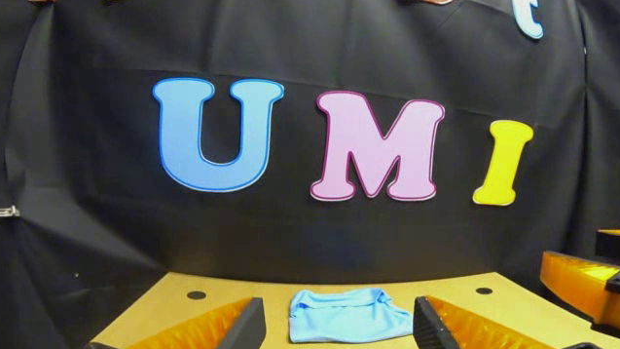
How far back from the lens is pixel (205, 96) (cm)? About 72.5 centimetres
Tell me the distance between pixel (326, 214) and pixel (477, 168). In cm, please. About 46.2 centimetres
Tell me the distance from the camera to pixel (528, 86). In cm, please. About 78.3 centimetres
I'm checking: pixel (326, 214) further than 30 centimetres from the camera? (yes/no) Yes
What's the 3D distance pixel (473, 224) to pixel (528, 86) (cm)? About 53.8 centimetres
In this picture, how far from the camera is pixel (198, 200) (cm)? About 77.9 centimetres
I'm wondering how far pixel (205, 96) is from pixel (198, 200). In cm, please. About 29.7 centimetres
Please verify whether the lens is less than 50 centimetres from pixel (473, 224). (yes/no) No
